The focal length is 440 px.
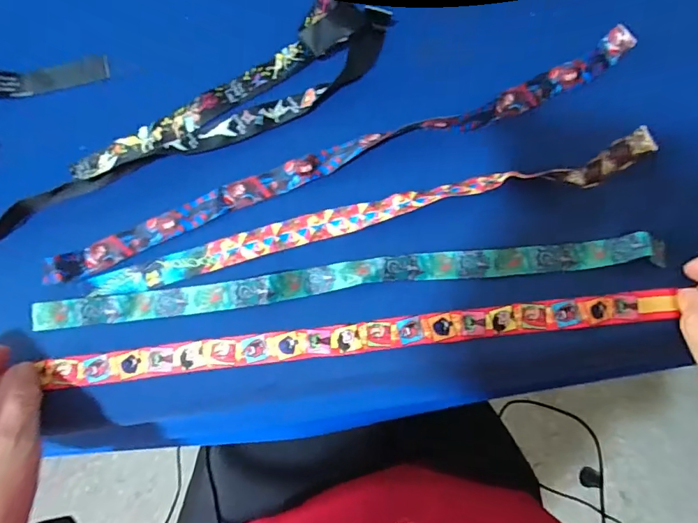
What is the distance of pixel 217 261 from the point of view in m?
0.310

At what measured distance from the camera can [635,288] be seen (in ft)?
1.017

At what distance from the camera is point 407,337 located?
0.996 ft

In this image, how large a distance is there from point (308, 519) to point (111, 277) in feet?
0.772

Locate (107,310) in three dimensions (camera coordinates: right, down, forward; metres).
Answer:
(-0.165, 0.034, 0.301)

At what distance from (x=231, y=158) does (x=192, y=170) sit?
0.099 ft

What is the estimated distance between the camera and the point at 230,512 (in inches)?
13.99

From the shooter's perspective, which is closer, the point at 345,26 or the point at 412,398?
the point at 345,26

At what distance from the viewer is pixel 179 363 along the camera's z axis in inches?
11.91

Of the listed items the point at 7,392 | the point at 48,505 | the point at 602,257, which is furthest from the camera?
the point at 48,505

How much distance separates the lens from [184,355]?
303 millimetres

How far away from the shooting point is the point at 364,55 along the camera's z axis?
0.325 meters

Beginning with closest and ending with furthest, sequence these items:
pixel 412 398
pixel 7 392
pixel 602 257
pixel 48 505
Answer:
pixel 7 392 < pixel 602 257 < pixel 412 398 < pixel 48 505

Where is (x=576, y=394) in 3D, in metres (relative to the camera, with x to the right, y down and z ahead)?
(0.531, 0.310, 1.026)

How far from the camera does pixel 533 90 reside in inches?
12.67

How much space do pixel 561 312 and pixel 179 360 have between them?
0.266 m

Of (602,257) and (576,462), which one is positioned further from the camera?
(576,462)

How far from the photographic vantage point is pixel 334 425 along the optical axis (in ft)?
1.175

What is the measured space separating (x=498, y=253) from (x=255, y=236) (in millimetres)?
172

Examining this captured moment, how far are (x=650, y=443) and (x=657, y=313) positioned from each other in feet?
2.934

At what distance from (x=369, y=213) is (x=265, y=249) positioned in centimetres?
7.8

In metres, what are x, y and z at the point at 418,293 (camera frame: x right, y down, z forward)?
(0.051, 0.024, 0.321)

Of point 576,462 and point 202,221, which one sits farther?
point 576,462
